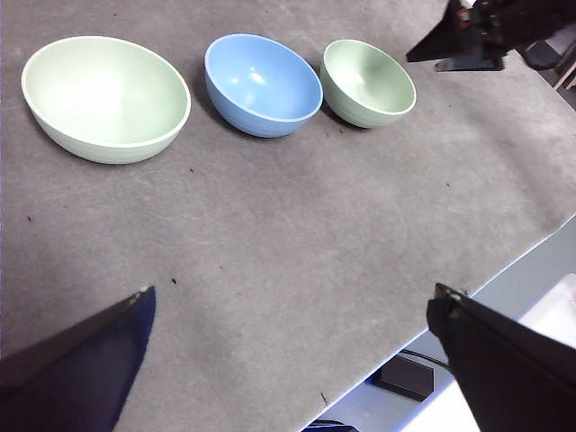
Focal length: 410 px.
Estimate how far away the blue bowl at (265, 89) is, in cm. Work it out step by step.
True size ≈ 13.7 cm
Edge pixels: (216, 40), (301, 125)
Size in pixels = √((301 - 216)² + (125 - 40)²) = 120 px
Distance = focal length × true size / size in pixels = 410 × 13.7 / 120 = 46.8 cm
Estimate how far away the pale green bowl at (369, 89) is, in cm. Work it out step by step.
True size ≈ 13.6 cm
Edge pixels: (326, 47), (397, 118)
Size in pixels = √((397 - 326)² + (118 - 47)²) = 100 px
Distance = focal length × true size / size in pixels = 410 × 13.6 / 100 = 55.8 cm
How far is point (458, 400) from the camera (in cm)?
39.1
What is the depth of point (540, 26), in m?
0.443
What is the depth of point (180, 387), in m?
0.304
